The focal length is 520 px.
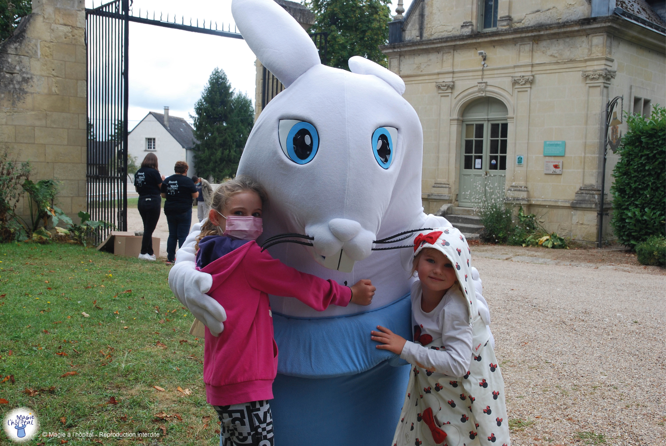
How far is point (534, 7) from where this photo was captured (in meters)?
12.4

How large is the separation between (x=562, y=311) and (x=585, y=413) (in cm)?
286

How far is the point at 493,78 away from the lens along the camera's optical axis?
13.1 meters

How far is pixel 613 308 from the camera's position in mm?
6465

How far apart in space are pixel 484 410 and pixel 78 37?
9.39 m

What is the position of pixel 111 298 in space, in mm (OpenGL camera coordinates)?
(-2444, -831, -5691)

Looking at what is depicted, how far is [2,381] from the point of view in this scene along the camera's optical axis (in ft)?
11.3

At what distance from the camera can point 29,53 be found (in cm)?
859

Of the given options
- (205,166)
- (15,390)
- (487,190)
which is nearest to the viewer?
(15,390)

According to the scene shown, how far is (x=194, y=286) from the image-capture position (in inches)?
70.8

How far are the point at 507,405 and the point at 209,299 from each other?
2.84 meters

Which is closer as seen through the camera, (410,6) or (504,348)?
(504,348)

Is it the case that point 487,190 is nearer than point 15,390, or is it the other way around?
point 15,390

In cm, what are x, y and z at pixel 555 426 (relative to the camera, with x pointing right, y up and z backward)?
(149, -137, -347)

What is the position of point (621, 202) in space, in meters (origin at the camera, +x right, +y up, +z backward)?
(6.11, 0.44, -10.93)

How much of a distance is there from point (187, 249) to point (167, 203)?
5.99 meters

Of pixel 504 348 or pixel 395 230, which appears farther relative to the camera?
pixel 504 348

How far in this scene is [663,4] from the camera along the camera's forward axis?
548 inches

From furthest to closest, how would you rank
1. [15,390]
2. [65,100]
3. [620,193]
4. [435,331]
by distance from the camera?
[620,193]
[65,100]
[15,390]
[435,331]

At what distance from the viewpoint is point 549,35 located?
1212 cm

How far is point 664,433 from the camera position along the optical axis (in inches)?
133

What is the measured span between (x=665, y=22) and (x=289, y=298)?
15.9 metres

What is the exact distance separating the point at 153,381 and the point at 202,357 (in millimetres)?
623
